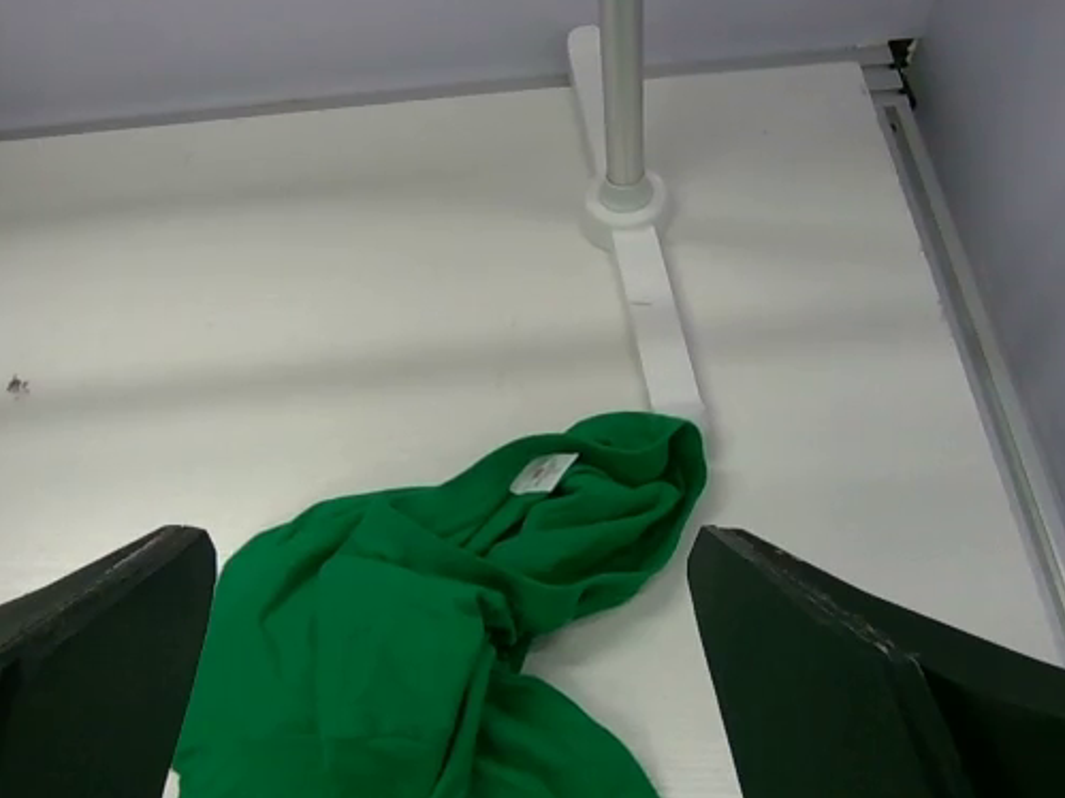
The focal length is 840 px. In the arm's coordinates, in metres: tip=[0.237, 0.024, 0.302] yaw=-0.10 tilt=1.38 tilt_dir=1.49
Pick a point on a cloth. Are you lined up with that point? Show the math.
Cloth: at (385, 784)
Spot straight below the gripper: (534, 773)
Gap right in the picture ≈ -0.066 m
Gap up in the picture ≈ -0.007 m
Picture right, in the arm's axes = (cos(yaw), sin(yaw)) = (cos(-0.10), sin(-0.10)) = (0.995, -0.100)
Picture up, in the arm's axes = (-sin(yaw), cos(yaw)) = (0.100, 0.995)
Move = gap right * picture right + gap up * picture up = -0.066 * (0.995, -0.100) + (-0.007) * (0.100, 0.995) = (-0.066, 0.000) m
Target = tip + move = (0.237, 0.024) + (-0.066, 0.000) = (0.171, 0.024) m
Length of the move = sqrt((-0.066)^2 + 0.000^2) = 0.066 m
Lined up (within 0.02 m)? 0.066 >= 0.02, so no
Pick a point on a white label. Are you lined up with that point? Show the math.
White label: at (543, 474)
Spot straight below the gripper: (534, 773)
Gap right in the picture ≈ 0.013 m
Gap up in the picture ≈ 0.152 m
Picture right, in the arm's axes = (cos(yaw), sin(yaw)) = (cos(-0.10), sin(-0.10)) = (0.995, -0.100)
Picture up, in the arm's axes = (-sin(yaw), cos(yaw)) = (0.100, 0.995)
Move = gap right * picture right + gap up * picture up = 0.013 * (0.995, -0.100) + 0.152 * (0.100, 0.995) = (0.028, 0.150) m
Target = tip + move = (0.237, 0.024) + (0.028, 0.150) = (0.265, 0.174) m
Length of the move = sqrt(0.028^2 + 0.150^2) = 0.153 m
Lined up (within 0.02 m)? 0.153 >= 0.02, so no
